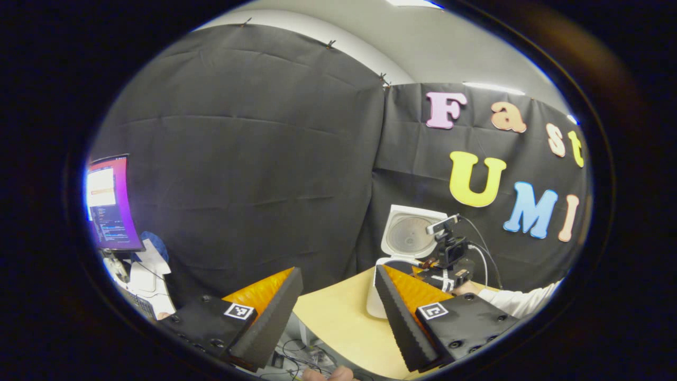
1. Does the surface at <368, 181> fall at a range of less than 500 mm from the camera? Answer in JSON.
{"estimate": false}
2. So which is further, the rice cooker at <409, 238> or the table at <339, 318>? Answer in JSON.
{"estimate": "rice cooker"}
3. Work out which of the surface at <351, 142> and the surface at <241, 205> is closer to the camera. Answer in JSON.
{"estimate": "surface at <241, 205>"}
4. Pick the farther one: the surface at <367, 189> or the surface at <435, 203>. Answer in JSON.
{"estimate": "surface at <367, 189>"}
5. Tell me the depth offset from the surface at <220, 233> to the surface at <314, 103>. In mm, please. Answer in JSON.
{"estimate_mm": 199}
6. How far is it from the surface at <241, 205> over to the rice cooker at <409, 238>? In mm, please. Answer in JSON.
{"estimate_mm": 739}
